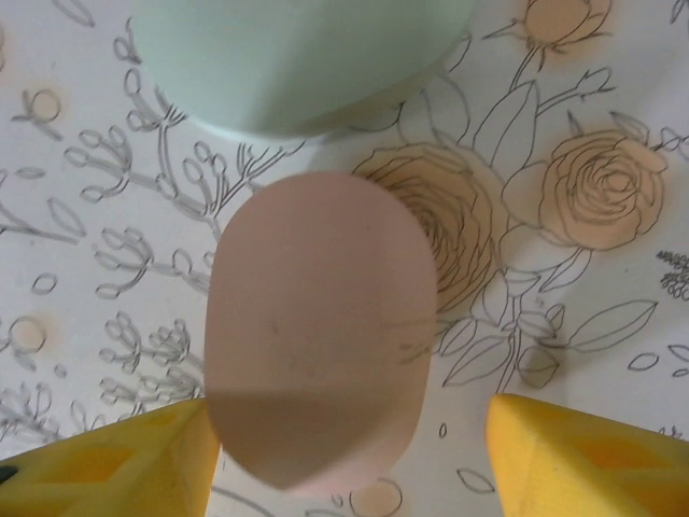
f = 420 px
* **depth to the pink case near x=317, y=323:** 6.6 centimetres
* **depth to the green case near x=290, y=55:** 6.8 centimetres
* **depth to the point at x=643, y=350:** 9.4 centimetres
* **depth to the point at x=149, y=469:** 6.4 centimetres
